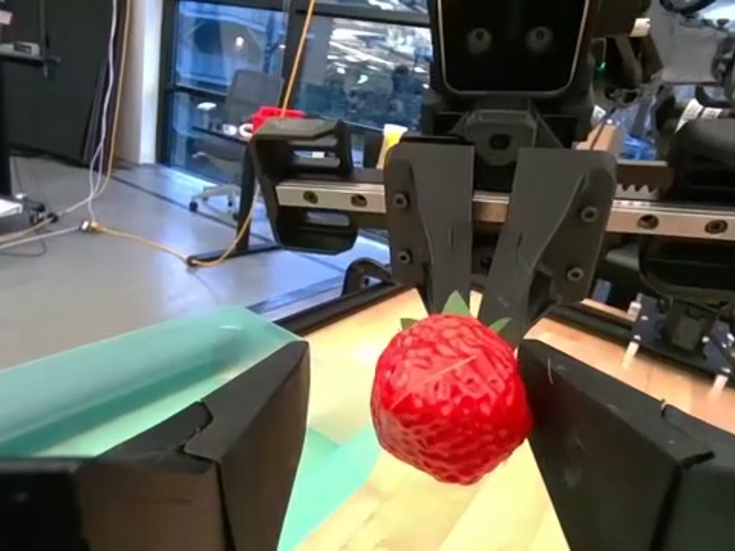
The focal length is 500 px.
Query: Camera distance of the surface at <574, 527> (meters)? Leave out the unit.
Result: 0.081
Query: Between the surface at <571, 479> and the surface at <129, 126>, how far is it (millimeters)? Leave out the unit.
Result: 5074
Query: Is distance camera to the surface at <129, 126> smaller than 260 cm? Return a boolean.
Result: False
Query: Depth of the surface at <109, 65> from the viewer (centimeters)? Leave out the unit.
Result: 409.9
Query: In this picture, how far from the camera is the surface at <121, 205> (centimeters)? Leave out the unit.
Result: 377.8
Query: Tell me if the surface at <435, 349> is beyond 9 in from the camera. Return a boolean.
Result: False
